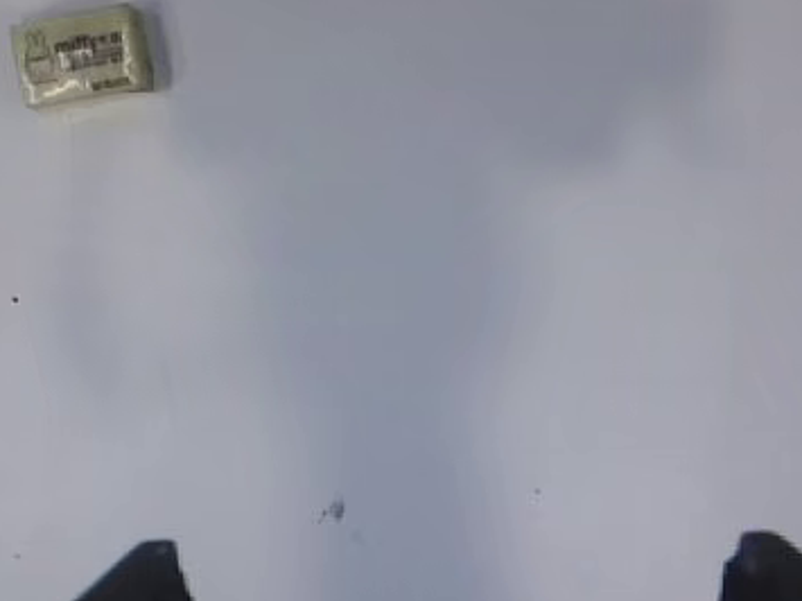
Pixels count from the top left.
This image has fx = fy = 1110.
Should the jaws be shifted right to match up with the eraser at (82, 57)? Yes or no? No.
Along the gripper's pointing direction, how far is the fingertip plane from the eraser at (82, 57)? 19.6 cm forward.
